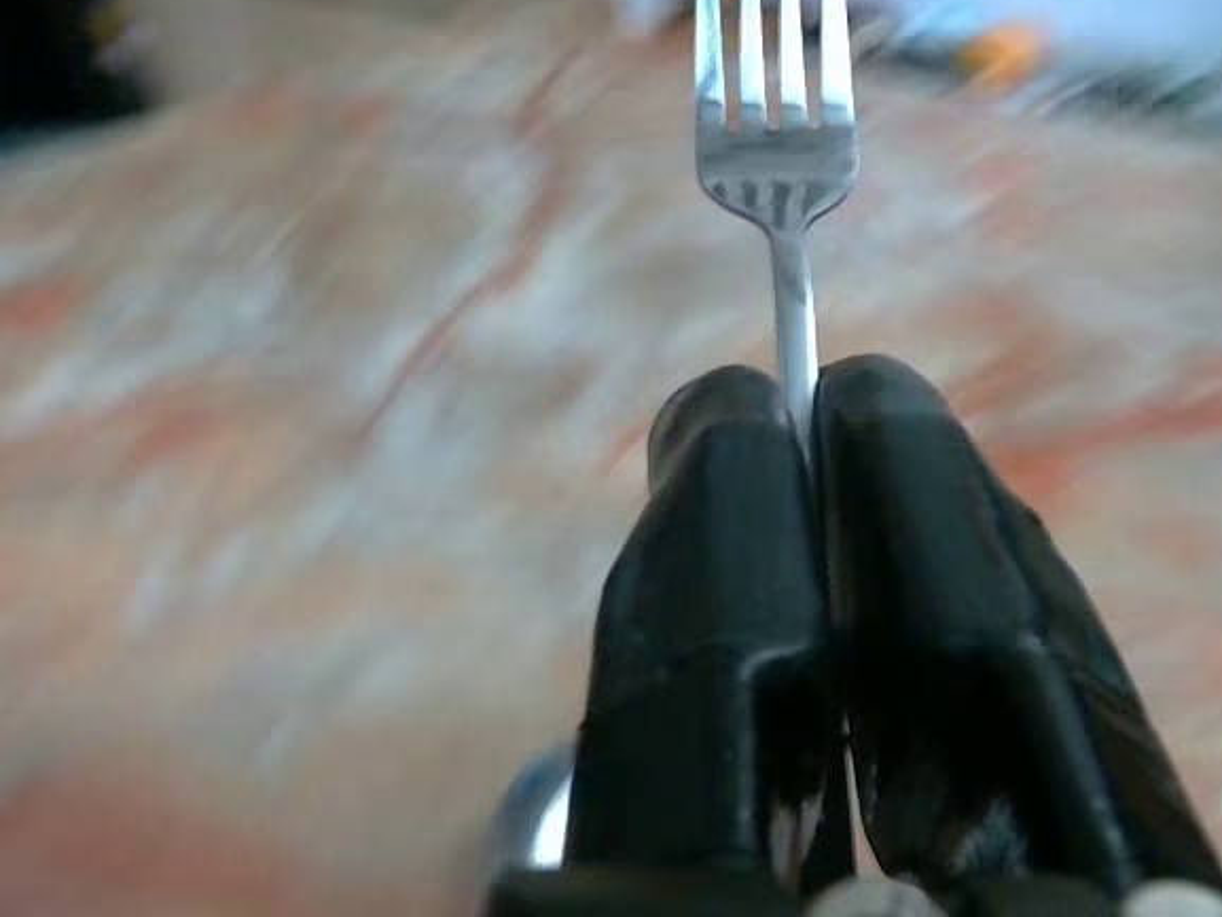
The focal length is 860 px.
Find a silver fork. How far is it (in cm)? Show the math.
Pixel: (778, 174)
Endpoints: (702, 184), (854, 180)
Apparent size = √((854 − 702)² + (184 − 180)²) = 152 px
Actual size ≈ 2.1 cm
Distance = focal length × actual size ÷ apparent size = 860 × 2.1 ÷ 152 = 11.9 cm
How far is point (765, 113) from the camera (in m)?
0.12
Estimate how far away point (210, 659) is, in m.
0.22
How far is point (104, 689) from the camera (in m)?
0.21
